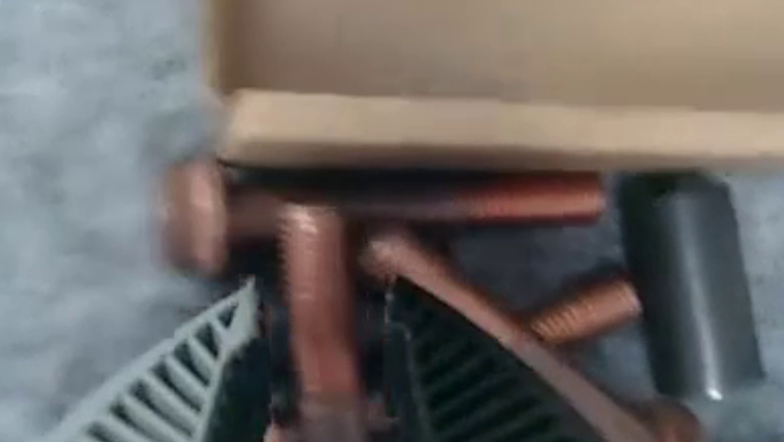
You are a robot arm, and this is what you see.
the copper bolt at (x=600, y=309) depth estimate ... 14.2 centimeters.
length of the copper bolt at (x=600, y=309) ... 1.8 centimeters.
